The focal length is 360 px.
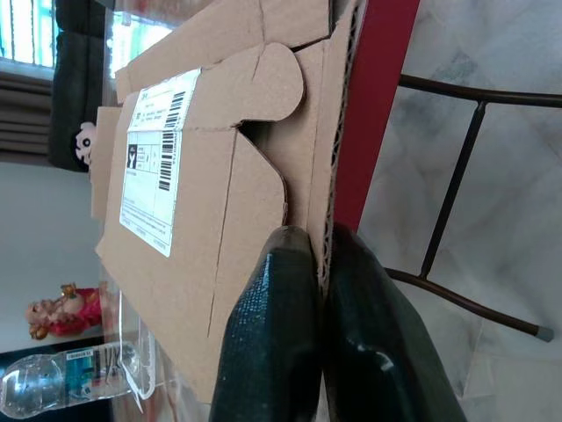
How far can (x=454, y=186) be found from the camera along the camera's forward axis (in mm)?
811

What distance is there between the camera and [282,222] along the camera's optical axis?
0.105 metres

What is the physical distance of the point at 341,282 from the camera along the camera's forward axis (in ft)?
0.213

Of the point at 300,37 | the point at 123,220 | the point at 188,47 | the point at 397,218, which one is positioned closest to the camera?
the point at 300,37

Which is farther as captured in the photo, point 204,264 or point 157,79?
point 157,79

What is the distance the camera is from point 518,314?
720 millimetres

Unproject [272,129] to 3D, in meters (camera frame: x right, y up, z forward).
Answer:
(-0.004, 0.027, 0.119)

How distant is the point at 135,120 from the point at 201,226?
117mm

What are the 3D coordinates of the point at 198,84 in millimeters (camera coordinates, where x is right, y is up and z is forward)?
(-37, 56, 157)

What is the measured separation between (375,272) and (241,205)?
0.209ft

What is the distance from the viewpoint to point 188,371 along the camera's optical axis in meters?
0.141

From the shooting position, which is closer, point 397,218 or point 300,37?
point 300,37

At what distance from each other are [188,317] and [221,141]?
72 mm

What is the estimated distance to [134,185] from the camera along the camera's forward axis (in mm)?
207

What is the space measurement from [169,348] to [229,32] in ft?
0.451

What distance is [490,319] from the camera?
76.3 centimetres

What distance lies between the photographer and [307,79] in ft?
0.353

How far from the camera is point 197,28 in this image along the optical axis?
168 mm

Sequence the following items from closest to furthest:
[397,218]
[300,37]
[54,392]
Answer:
1. [300,37]
2. [54,392]
3. [397,218]

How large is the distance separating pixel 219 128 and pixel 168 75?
8.1cm

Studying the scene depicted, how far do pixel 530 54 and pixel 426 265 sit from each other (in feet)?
1.644

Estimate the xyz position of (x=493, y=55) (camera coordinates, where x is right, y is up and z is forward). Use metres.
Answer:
(0.462, 0.342, 0.778)

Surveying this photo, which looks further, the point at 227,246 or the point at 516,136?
the point at 516,136
